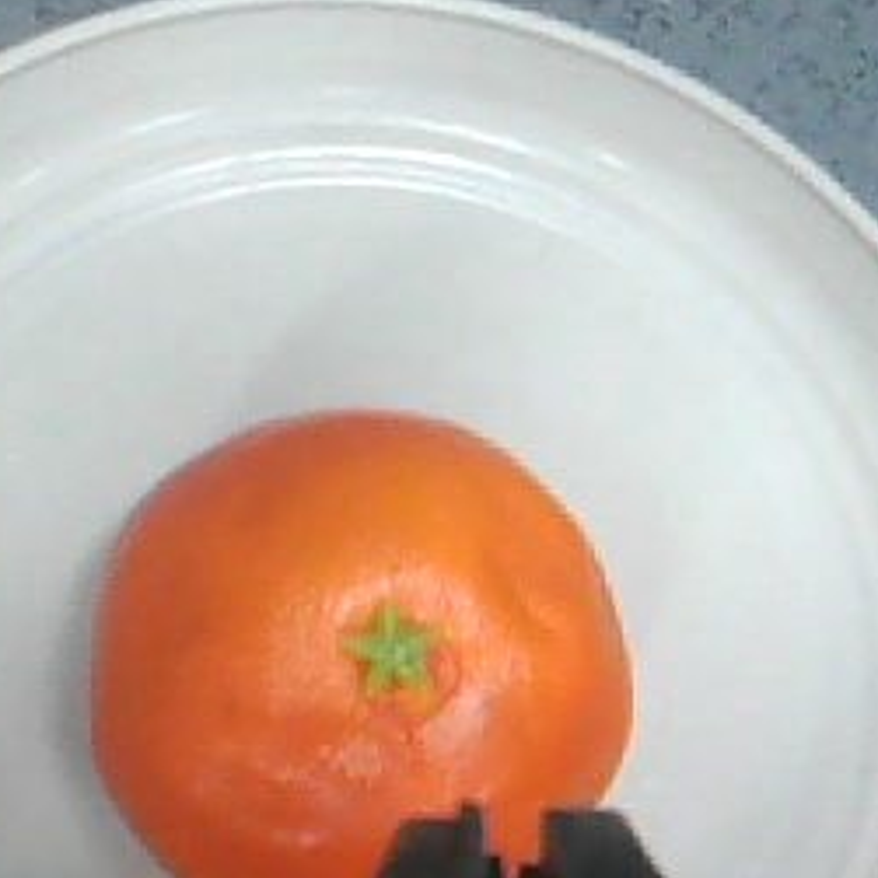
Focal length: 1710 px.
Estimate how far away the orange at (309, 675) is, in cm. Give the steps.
Actual size ~ 6.7 cm
Edge pixels: (96, 752), (600, 571)
Size in the image = sqrt((600 - 96)**2 + (752 - 571)**2) = 536 px
Distance = focal length * actual size / size in the image = 1710 * 6.7 / 536 = 21.4 cm
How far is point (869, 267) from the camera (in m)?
0.275
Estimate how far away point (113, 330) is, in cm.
26.8
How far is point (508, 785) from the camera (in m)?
0.206
